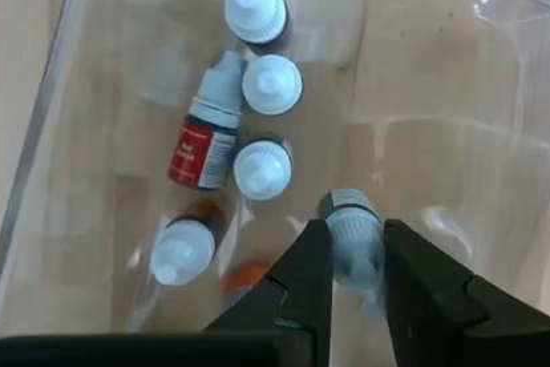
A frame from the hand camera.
How far should the jaws open to grab the bottle at pixel <199, 164>?
I'd put it at 1.5cm.
Width across the cap at pixel <274, 77>, please.
It's about 1.5cm across.
Estimate how far the cap at pixel <274, 77> lies from the bottle at pixel <199, 164> in the physical scene.
I get 3.8cm.
